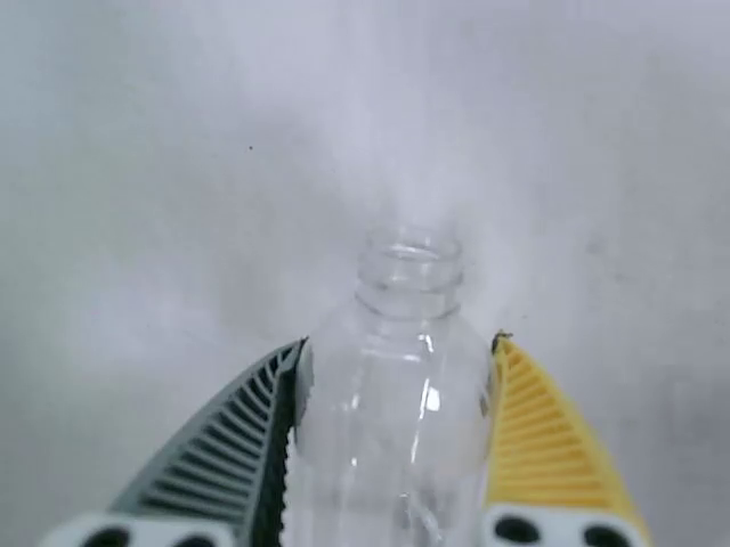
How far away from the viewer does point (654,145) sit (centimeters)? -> 15.1 cm
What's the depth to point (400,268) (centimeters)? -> 16.1 cm
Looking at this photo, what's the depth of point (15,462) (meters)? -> 0.183 m
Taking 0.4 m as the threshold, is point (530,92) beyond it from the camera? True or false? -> False
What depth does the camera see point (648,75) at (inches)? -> 5.9 in
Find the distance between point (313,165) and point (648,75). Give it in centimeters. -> 10.1 cm
